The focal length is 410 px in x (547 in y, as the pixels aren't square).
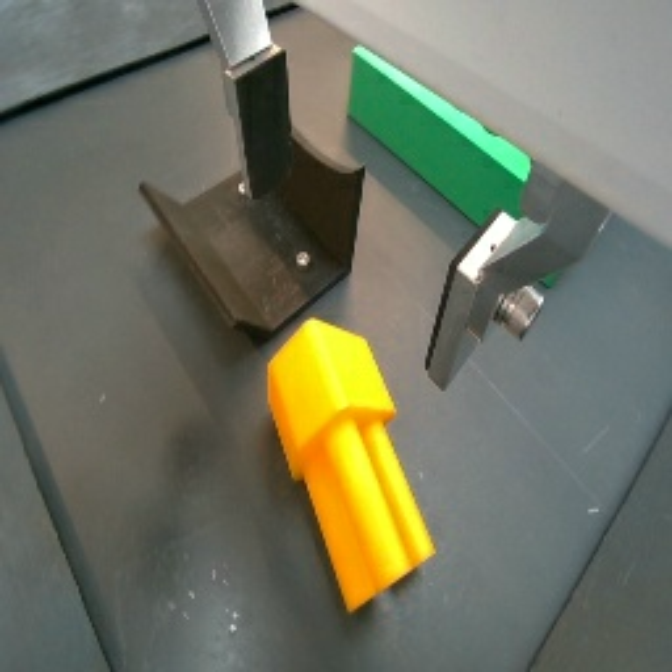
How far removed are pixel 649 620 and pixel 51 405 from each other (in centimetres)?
33.6

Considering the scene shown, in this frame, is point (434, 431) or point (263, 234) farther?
point (263, 234)

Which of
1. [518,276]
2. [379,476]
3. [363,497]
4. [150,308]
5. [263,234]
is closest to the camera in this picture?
[518,276]

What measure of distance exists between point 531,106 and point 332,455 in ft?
0.511

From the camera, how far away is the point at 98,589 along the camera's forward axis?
0.687 ft

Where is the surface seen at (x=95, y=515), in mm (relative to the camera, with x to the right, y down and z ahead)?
(-129, 75, 225)

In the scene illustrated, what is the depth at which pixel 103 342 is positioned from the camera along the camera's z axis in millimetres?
274

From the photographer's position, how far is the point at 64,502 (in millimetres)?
227

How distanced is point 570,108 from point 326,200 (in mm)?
244

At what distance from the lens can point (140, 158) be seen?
0.358m

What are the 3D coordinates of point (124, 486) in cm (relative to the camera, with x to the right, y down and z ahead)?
(-11.7, 6.5, 23.3)

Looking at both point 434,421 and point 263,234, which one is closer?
point 434,421

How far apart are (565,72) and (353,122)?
1.227 ft

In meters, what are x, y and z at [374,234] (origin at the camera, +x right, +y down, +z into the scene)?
(0.038, -0.063, 0.340)

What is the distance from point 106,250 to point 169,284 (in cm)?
5.7

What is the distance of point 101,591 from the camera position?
209 mm

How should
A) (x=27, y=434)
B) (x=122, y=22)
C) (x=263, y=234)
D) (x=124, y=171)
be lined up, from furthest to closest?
(x=122, y=22) > (x=124, y=171) > (x=263, y=234) > (x=27, y=434)

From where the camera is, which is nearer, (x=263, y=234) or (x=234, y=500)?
(x=234, y=500)

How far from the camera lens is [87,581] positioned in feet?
0.690

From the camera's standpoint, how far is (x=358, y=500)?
18.9 centimetres

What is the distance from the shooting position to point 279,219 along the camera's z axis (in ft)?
1.078

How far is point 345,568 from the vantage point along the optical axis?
0.203m

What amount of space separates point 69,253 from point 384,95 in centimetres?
27.9
